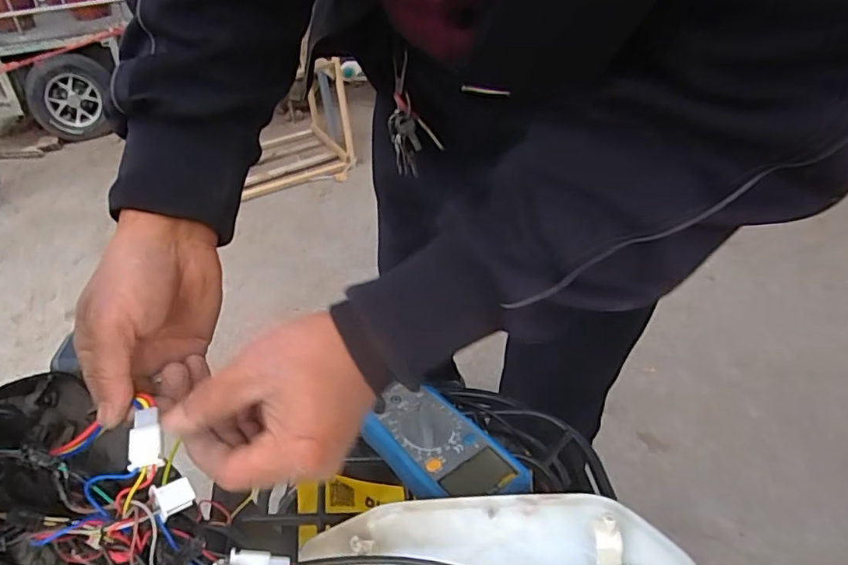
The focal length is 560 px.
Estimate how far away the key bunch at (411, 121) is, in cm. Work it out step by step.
Endpoints: (403, 47), (442, 151)
Actual size ≈ 11.2 cm
Apparent size = √((442 − 403)² + (151 − 47)²) = 111 px
Distance = focal length × actual size ÷ apparent size = 560 × 11.2 ÷ 111 = 56.5 cm
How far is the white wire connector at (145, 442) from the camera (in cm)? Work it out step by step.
Endpoints: (146, 408), (146, 467)
Actual size ≈ 3.3 cm
Apparent size = 467 − 408 = 59 px
Distance = focal length × actual size ÷ apparent size = 560 × 3.3 ÷ 59 = 31.3 cm
